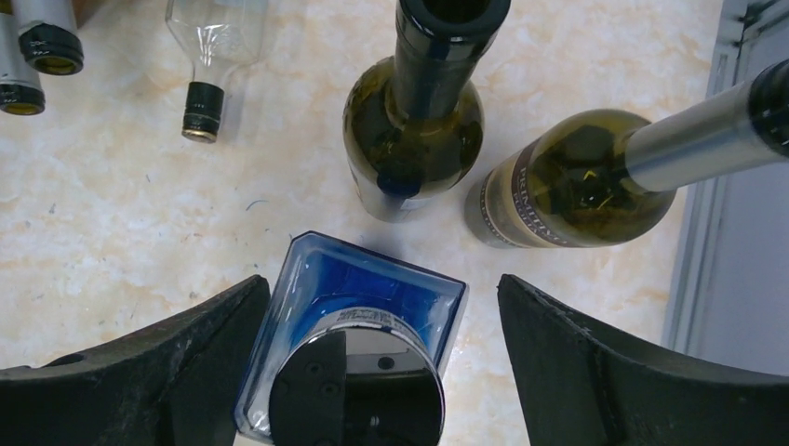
To place the wine bottle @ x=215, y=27 at the horizontal centre of the image, should we move it left or right?

Right.

Would the fingertips overshoot the black cap @ x=50, y=46 if the gripper advanced 7.8 cm?

Nope.

Which is true of the wine bottle compared with the black cap @ x=50, y=46: it is farther from the camera, or it is closer to the camera?

Farther.

Would the black cap @ x=50, y=46 have to move left to line up with the gripper?

Nope.

